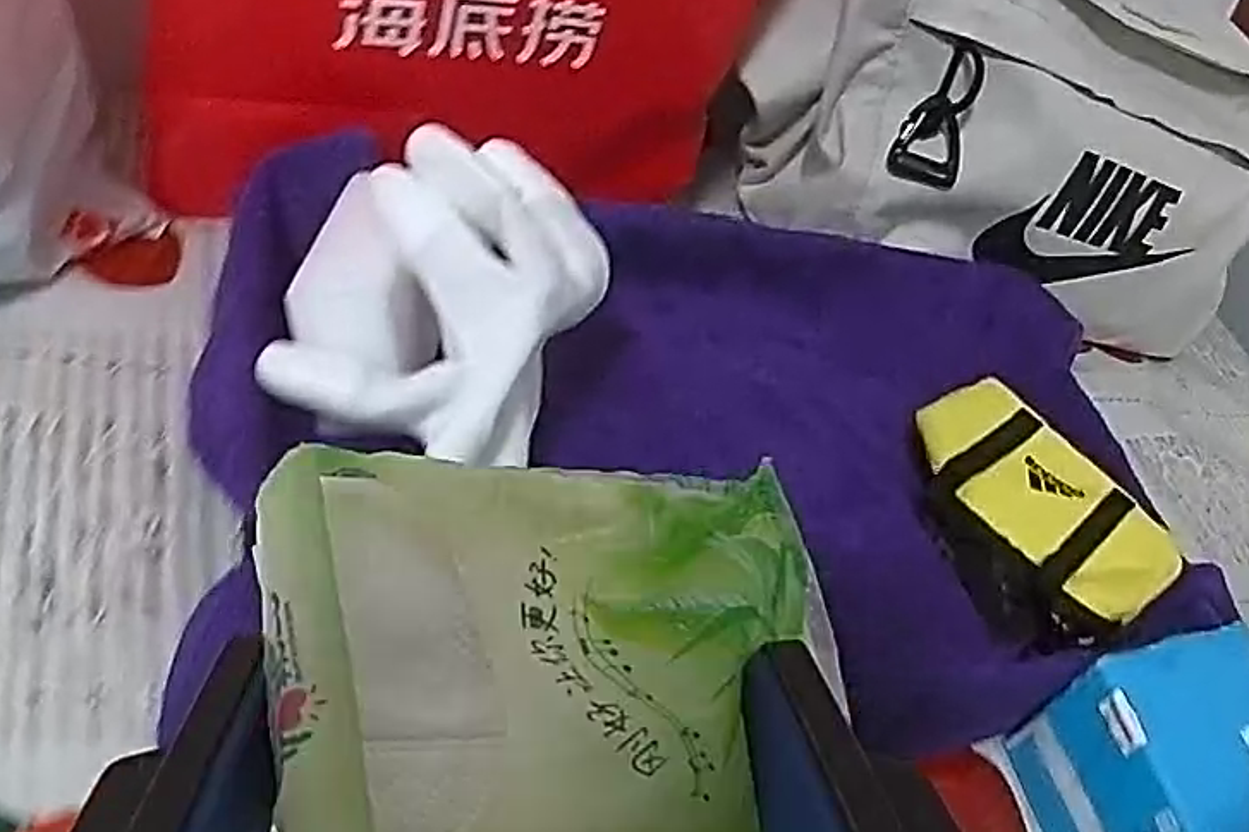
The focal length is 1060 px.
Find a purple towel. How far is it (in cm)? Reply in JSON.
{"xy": [736, 344], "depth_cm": 40.5}
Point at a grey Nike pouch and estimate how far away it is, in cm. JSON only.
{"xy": [945, 88], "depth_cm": 40.7}
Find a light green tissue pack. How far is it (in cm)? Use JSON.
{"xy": [507, 662], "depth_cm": 10.9}
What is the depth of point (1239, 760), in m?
0.239
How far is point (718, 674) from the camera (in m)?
0.114
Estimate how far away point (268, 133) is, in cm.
37.0
